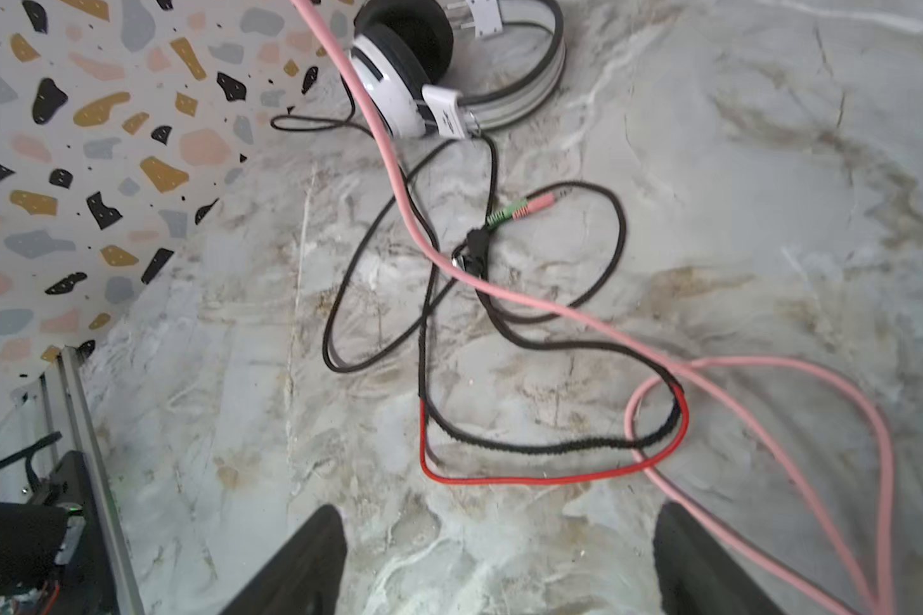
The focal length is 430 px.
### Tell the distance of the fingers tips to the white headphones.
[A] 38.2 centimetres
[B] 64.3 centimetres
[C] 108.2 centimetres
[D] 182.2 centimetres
A

